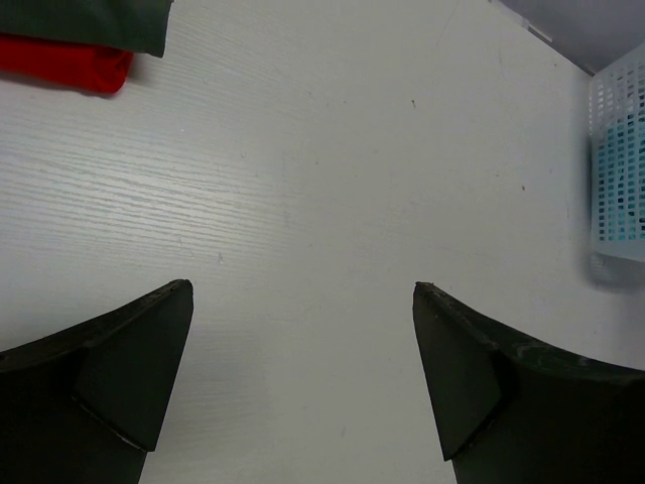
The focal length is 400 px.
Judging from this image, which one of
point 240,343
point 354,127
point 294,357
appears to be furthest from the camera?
point 354,127

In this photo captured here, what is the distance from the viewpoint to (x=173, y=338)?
132 mm

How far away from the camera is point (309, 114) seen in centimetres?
34.6

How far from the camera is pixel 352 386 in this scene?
35.7 centimetres

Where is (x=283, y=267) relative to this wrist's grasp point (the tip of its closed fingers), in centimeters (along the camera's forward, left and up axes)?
(17.7, 2.0, -0.1)

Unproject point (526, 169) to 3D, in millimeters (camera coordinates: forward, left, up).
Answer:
(512, -276, 99)

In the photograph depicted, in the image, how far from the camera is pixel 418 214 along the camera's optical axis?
1.339 ft

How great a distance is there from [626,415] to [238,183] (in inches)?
11.30

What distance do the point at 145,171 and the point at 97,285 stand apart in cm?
8.3

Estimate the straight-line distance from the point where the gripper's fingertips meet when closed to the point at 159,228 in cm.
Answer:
16.8

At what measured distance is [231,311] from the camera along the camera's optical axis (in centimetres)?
30.2

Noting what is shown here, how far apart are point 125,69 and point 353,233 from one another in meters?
0.219

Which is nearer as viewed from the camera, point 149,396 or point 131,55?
point 149,396

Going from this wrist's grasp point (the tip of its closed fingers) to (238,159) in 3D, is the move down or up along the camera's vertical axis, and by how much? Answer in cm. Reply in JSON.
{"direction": "up", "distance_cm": 8.4}

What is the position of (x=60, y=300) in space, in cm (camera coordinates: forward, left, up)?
(24.6, 16.0, -3.5)

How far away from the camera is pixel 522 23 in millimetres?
538

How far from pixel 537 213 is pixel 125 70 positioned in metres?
0.501

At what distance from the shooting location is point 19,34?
0.712 feet

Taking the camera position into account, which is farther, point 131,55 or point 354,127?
point 354,127

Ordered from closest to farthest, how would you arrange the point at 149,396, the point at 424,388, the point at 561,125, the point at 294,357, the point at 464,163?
the point at 149,396
the point at 294,357
the point at 424,388
the point at 464,163
the point at 561,125

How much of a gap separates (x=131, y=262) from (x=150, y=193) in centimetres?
5.0

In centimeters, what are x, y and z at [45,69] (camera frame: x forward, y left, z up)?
(23.4, 16.1, 10.6)

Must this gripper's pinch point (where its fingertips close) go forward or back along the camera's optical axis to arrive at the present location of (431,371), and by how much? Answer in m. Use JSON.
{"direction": "back", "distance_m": 0.025}

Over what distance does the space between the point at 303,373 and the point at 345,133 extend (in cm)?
21.6

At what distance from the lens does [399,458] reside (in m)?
0.381

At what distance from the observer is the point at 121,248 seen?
265 mm

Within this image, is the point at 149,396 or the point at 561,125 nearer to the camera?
the point at 149,396
